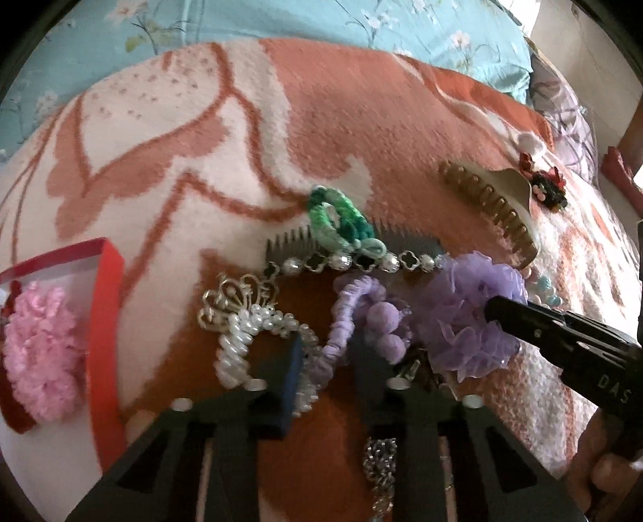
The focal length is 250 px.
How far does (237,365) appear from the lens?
11.3 cm

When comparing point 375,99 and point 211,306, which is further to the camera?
point 375,99

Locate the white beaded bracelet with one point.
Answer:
[245,337]

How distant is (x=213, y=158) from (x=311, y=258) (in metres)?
0.131

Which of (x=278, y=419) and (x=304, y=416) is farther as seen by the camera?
(x=304, y=416)

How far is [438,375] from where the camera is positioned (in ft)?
0.383

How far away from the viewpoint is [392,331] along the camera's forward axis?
0.123 m

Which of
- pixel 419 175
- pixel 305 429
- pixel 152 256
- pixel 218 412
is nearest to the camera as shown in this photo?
pixel 218 412

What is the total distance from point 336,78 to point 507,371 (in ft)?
1.143

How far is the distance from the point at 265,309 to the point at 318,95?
24.4 cm

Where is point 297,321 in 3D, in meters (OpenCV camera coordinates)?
(-0.015, 0.025, 0.135)

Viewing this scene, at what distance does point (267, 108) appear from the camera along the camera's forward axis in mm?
214

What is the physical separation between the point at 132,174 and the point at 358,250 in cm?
20.0

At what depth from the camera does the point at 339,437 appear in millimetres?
116

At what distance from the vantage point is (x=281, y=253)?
15.4 cm

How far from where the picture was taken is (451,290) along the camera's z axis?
12.5 centimetres

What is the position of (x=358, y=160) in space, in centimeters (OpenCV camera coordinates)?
(2.9, -10.2, 20.4)

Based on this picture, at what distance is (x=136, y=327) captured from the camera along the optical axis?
11.3 cm
